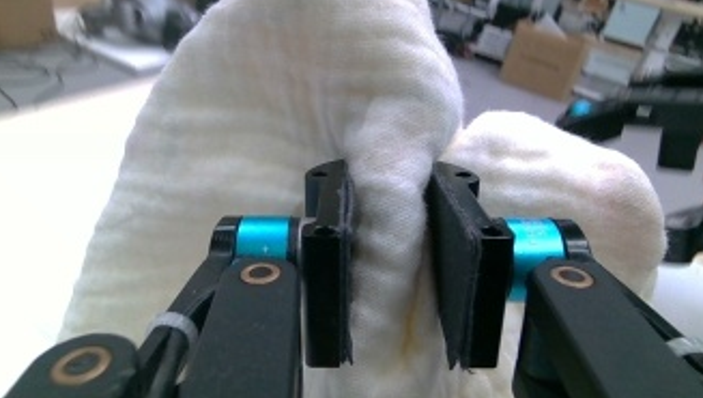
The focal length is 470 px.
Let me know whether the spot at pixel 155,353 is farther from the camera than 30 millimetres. yes
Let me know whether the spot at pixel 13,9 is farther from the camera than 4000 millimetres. no
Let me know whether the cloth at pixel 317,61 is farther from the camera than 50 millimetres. yes
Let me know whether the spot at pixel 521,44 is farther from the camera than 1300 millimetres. yes
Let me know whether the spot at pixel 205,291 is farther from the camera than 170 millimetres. no
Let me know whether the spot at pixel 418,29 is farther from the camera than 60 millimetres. yes
